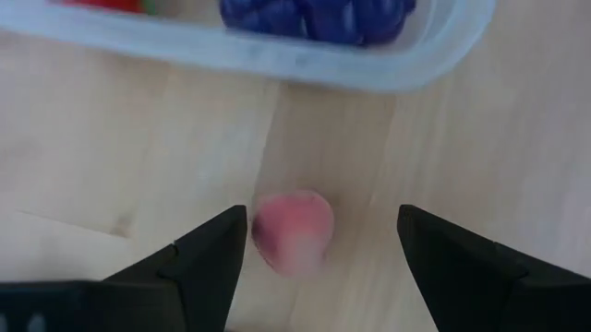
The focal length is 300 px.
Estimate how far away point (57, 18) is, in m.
0.075
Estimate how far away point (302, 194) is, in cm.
12.2
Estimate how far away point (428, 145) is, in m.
0.125
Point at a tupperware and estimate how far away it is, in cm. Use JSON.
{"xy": [276, 56], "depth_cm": 7.3}
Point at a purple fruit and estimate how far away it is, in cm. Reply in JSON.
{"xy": [318, 17], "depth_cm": 8.2}
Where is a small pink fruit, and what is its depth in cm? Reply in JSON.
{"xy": [293, 231], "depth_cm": 10.7}
